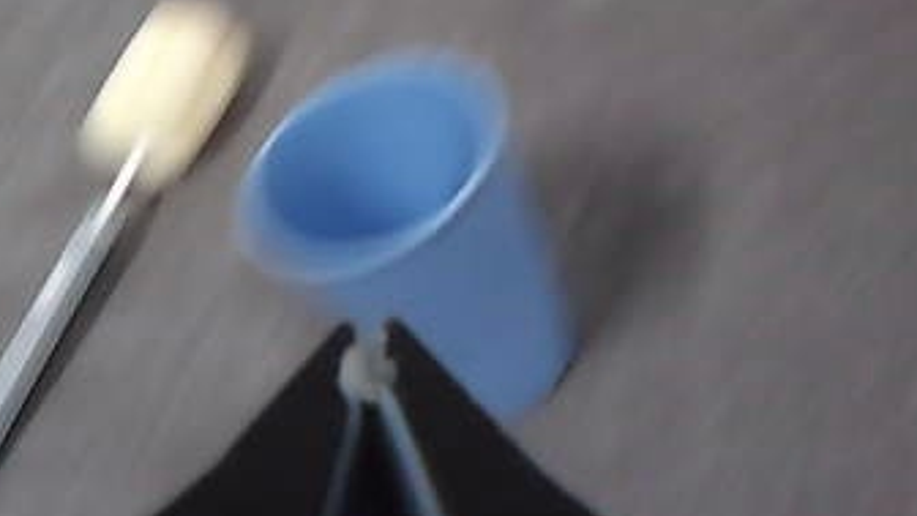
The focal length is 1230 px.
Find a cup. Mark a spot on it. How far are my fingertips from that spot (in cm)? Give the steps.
Where the fingertips would meet: pixel (369, 353), depth ≈ 13.4 cm
Cup: pixel (388, 203), depth ≈ 41.5 cm
Forward = object depth - fingertip depth = 41.5 - 13.4 = 28.1 cm
Right of the fingertips ≈ 0.6 cm
Down from the fingertips ≈ 0.4 cm
Total distance = √(forward² + right² + down²) = √(28.1² + 0.6² + 0.4²) = 28.1 cm
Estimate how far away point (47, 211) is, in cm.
59.4
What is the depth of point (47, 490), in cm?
46.7
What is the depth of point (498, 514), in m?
0.089
